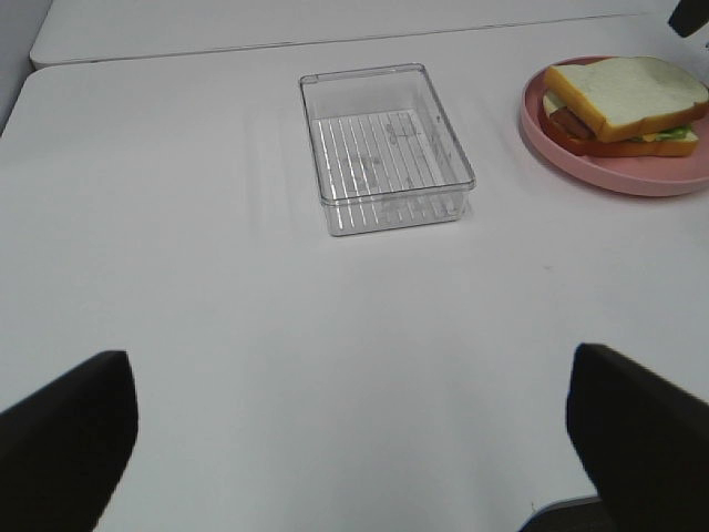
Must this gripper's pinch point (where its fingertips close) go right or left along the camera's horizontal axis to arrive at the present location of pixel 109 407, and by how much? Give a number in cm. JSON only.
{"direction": "left", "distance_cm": 4.7}

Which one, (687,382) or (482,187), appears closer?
(687,382)

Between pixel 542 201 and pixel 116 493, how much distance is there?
41.5 centimetres

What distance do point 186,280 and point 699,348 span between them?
400mm

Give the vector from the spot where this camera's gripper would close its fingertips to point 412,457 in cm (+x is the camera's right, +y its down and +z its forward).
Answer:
(3.9, 10.8, 23.7)

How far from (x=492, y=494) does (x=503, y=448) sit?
3.1cm

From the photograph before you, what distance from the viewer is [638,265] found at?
461 millimetres

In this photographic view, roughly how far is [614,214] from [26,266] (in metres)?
0.517

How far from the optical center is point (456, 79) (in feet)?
2.123

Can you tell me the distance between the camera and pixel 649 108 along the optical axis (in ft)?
1.707

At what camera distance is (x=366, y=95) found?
1.942 ft

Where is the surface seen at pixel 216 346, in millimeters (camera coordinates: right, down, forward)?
(-102, 79, 414)

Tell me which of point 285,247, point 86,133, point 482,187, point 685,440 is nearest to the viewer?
point 685,440

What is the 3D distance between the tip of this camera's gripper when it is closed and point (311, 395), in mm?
279

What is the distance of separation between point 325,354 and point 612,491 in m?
0.313

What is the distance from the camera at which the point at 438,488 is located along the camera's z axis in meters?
0.345

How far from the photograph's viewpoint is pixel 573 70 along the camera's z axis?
563 mm

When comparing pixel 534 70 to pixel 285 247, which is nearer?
pixel 285 247

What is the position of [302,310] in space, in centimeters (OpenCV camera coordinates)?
(-3.9, 5.5, 43.4)

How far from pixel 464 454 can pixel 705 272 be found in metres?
0.264

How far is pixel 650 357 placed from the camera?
0.404m

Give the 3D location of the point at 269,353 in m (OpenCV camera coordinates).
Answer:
(-0.062, 0.083, 0.410)

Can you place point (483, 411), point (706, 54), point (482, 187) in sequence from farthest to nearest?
1. point (706, 54)
2. point (482, 187)
3. point (483, 411)

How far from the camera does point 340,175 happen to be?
1.768 ft

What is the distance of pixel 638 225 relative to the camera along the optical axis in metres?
0.491

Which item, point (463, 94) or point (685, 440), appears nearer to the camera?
point (685, 440)

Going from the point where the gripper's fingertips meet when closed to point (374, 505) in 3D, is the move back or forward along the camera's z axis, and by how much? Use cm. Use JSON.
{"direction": "forward", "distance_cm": 21.7}
